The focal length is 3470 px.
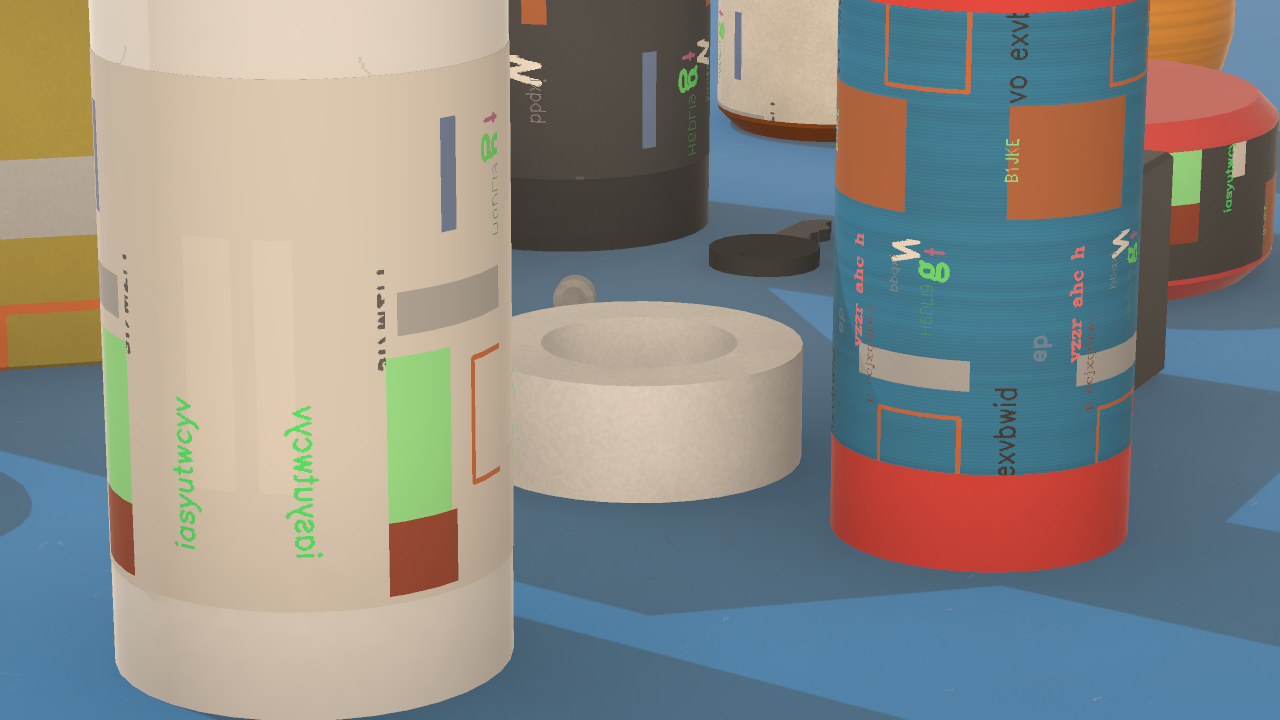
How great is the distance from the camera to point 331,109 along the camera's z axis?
432 mm

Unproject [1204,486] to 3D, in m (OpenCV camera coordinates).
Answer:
(0.090, 0.020, 0.552)

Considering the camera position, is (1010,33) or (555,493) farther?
(555,493)

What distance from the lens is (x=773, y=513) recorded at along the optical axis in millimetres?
538

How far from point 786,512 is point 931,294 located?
2.09 inches

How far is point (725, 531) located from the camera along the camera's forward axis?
0.530 metres

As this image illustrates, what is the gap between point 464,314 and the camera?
0.450 m

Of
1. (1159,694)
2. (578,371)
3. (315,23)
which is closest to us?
(315,23)

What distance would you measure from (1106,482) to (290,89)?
0.150m

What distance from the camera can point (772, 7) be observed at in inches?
31.56

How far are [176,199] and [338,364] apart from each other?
0.029 m

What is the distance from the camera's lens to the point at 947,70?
0.493m

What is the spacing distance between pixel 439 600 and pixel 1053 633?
0.294 feet

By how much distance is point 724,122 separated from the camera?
0.832 metres

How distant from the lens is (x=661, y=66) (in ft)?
2.302

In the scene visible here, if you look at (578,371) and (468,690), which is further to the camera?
(578,371)

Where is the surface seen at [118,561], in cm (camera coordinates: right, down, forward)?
(-7.0, 2.7, 46.4)

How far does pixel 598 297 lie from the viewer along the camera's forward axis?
2.194ft

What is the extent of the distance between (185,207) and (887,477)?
0.414ft

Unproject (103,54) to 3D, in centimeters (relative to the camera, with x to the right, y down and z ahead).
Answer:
(-6.9, -3.9, 44.4)

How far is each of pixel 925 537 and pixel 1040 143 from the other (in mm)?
62

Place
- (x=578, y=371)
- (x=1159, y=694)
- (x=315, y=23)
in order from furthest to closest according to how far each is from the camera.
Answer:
(x=578, y=371) → (x=1159, y=694) → (x=315, y=23)
